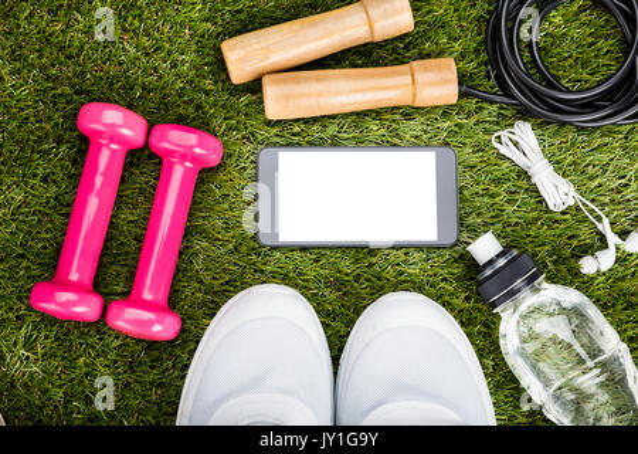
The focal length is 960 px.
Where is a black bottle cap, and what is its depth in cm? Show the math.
Location: (502, 270)
Endpoints: (475, 241), (521, 291)
Size in the image = √((521 - 475)² + (291 - 241)²) = 68 px
Actual size ≈ 4.6 cm
Distance from the camera = focal length × actual size / size in the image = 960 × 4.6 / 68 = 64.9 cm
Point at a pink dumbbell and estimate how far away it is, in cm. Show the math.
Location: (90, 213)
Endpoints: (61, 318), (118, 105)
Size in the image = √((118 - 61)² + (318 - 105)²) = 220 px
Actual size ≈ 15.0 cm
Distance from the camera = focal length × actual size / size in the image = 960 × 15.0 / 220 = 65.5 cm
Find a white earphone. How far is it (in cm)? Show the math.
Location: (560, 192)
Endpoints: (506, 129), (614, 261)
Size in the image = √((614 - 506)² + (261 - 129)²) = 171 px
Actual size ≈ 12.2 cm
Distance from the camera = focal length × actual size / size in the image = 960 × 12.2 / 171 = 68.5 cm
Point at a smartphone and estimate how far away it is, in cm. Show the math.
Location: (357, 196)
Endpoints: (258, 197), (457, 196)
Size in the image = √((457 - 258)² + (197 - 196)²) = 199 px
Actual size ≈ 14.4 cm
Distance from the camera = focal length × actual size / size in the image = 960 × 14.4 / 199 = 69.5 cm
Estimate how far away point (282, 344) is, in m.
0.688
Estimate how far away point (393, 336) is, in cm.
69.0
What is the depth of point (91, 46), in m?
0.701
